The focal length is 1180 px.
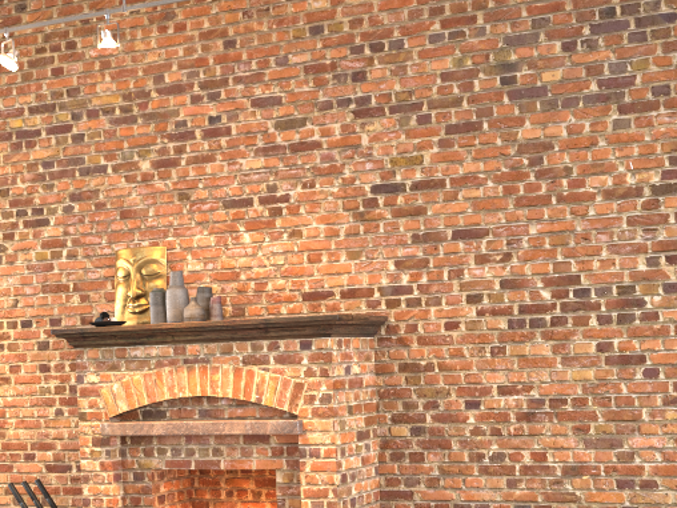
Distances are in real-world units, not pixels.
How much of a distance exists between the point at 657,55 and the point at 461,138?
3.95ft

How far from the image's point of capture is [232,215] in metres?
7.68

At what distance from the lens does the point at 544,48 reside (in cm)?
677

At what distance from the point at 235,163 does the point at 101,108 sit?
43.8 inches

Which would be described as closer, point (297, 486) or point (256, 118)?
point (297, 486)

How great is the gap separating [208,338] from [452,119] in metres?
1.92

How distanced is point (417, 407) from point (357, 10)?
2.41 metres

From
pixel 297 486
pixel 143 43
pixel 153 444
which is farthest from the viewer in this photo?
pixel 143 43

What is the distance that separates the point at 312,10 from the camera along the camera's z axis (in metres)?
7.49

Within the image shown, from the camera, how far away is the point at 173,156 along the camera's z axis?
7914mm

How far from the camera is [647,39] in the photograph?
21.3 ft

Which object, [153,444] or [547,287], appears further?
[153,444]

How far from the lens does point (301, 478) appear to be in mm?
6712

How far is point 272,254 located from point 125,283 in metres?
1.08

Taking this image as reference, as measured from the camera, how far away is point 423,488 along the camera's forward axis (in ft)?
22.8

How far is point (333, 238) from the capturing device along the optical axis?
24.0 ft

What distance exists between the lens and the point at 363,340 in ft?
23.1

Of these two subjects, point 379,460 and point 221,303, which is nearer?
point 379,460

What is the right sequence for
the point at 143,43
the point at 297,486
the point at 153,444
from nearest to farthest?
the point at 297,486
the point at 153,444
the point at 143,43

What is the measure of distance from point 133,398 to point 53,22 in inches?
86.4

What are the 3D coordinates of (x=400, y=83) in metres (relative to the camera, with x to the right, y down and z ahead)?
(0.37, -1.00, 7.18)

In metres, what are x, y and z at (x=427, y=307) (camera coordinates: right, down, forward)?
(0.52, 0.31, 7.01)

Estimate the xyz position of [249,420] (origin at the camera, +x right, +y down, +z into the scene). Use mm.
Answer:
(-515, 966, 6862)
